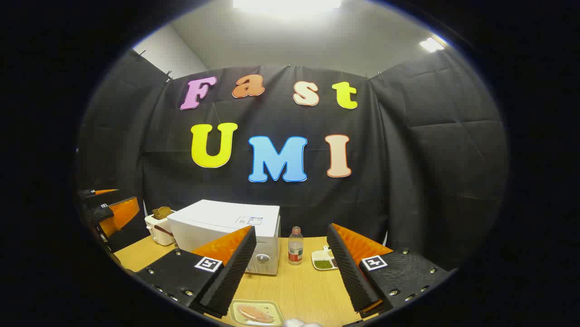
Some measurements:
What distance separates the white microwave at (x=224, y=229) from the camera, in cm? 35.7
